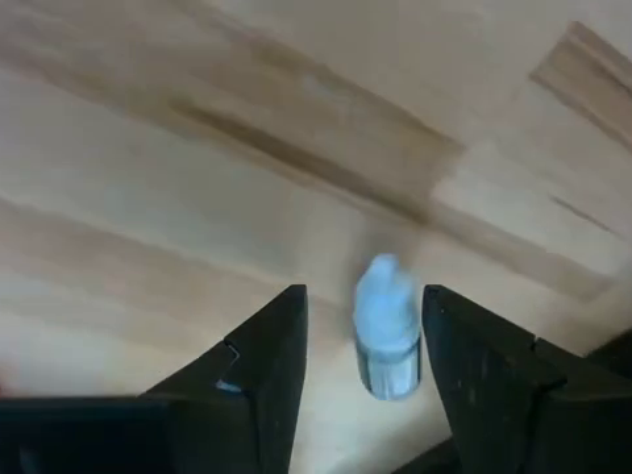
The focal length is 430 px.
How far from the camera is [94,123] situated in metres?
0.086

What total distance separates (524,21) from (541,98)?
16mm

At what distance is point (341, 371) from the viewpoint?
0.153 m

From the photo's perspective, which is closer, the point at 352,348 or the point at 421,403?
the point at 352,348

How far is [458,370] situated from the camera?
87 millimetres

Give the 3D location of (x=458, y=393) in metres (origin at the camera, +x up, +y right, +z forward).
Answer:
(-0.032, 0.029, 0.087)

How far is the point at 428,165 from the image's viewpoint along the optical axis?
94 mm

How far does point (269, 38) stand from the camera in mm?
75

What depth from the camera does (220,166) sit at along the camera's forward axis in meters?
0.093

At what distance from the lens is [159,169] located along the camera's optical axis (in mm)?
93

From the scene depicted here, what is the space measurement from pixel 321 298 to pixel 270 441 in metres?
0.061

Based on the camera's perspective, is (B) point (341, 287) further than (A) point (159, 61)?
Yes

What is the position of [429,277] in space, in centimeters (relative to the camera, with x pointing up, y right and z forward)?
(-1.1, 3.2, 11.9)

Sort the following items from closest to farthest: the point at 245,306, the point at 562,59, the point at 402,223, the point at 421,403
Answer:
the point at 562,59 → the point at 402,223 → the point at 245,306 → the point at 421,403

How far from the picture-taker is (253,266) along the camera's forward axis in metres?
0.115

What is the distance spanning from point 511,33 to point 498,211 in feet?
0.139

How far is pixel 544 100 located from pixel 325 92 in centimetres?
4.4

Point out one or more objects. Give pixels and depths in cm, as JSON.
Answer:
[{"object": "small pale bottle", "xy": [385, 328], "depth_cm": 11.7}]
